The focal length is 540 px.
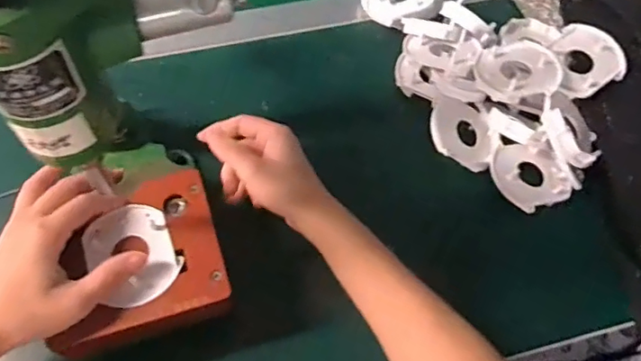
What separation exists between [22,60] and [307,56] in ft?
1.239

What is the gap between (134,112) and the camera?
44.0 centimetres

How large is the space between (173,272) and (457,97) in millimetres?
294

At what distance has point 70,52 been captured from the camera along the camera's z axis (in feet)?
0.664

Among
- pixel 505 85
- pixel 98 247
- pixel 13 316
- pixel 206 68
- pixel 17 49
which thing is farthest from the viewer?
pixel 206 68

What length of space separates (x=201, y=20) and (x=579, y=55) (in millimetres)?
385

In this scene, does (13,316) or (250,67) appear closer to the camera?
(13,316)

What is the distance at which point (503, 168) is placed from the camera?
18.90 inches

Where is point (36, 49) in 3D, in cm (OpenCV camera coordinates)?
(-10.4, -4.8, 18.9)

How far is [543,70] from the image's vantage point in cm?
47.6

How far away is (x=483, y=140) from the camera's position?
49.4 cm

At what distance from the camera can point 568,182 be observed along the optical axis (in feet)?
1.575

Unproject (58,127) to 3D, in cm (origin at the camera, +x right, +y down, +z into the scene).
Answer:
(-11.6, -2.4, 23.3)

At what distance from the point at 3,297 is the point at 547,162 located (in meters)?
0.433

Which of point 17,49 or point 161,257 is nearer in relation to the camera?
point 17,49

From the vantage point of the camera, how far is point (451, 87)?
0.495 meters

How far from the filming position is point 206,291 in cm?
36.0

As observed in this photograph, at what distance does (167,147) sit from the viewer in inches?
18.05

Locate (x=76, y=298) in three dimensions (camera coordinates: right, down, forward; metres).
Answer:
(-0.149, 0.072, 0.324)

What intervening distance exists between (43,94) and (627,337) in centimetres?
46.0

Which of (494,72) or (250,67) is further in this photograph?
(250,67)

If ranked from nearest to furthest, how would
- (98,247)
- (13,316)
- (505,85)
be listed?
(13,316) → (98,247) → (505,85)

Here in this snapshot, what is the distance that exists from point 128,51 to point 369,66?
335 mm
